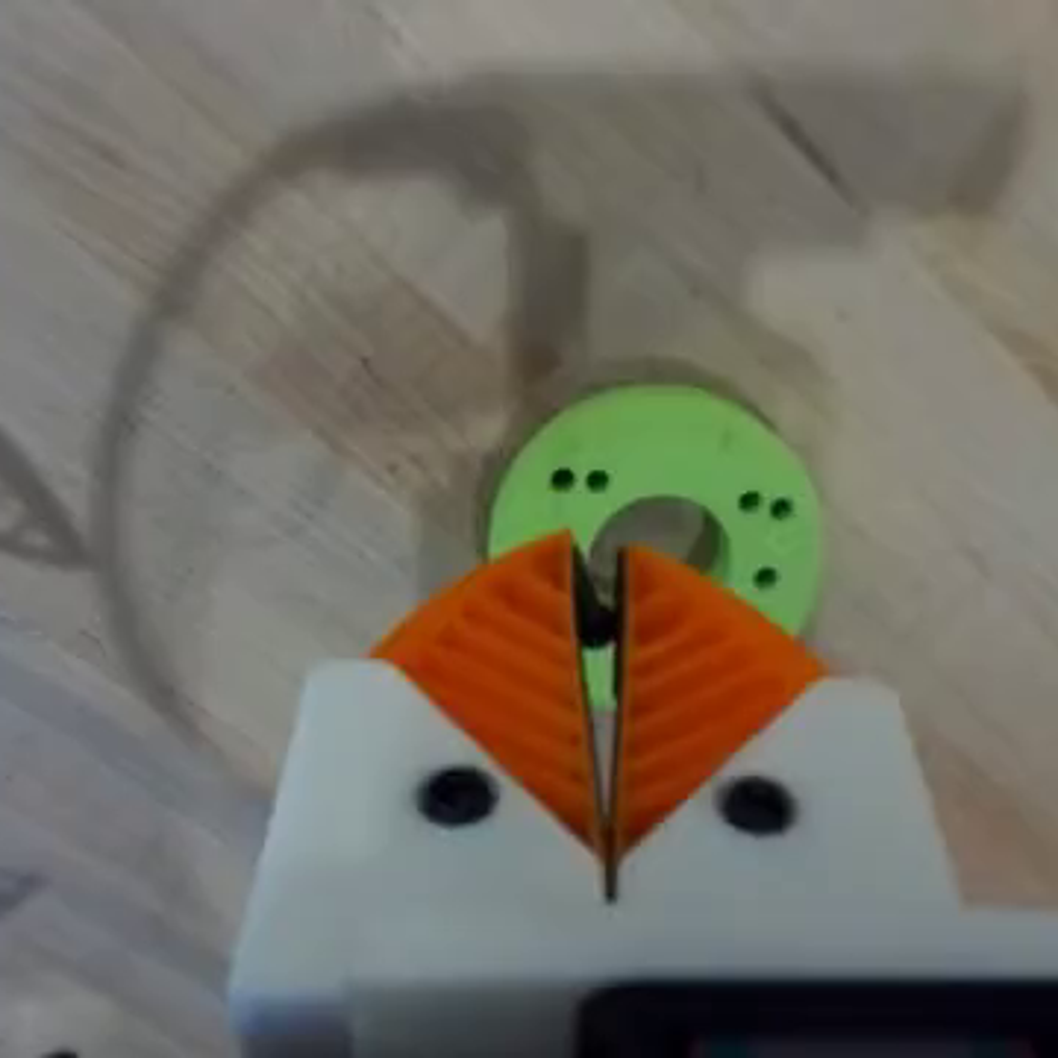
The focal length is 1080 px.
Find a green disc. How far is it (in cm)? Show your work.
Position in the image: (650, 442)
Edges: (521, 452), (820, 529)
Size in the image = √((820 - 521)² + (529 - 452)²) = 309 px
True size ≈ 8.0 cm
Depth = focal length · true size / size in the image = 1080 · 8.0 / 309 = 28.0 cm
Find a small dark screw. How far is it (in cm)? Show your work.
Position in the image: (456, 797)
Edges: (418, 797), (495, 797)
Size in the image = 495 - 418 = 77 px
True size ≈ 1.0 cm
Depth = focal length · true size / size in the image = 1080 · 1.0 / 77 = 14.0 cm
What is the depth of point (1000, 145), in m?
0.271
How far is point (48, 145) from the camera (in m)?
0.252
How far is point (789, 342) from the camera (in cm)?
28.2
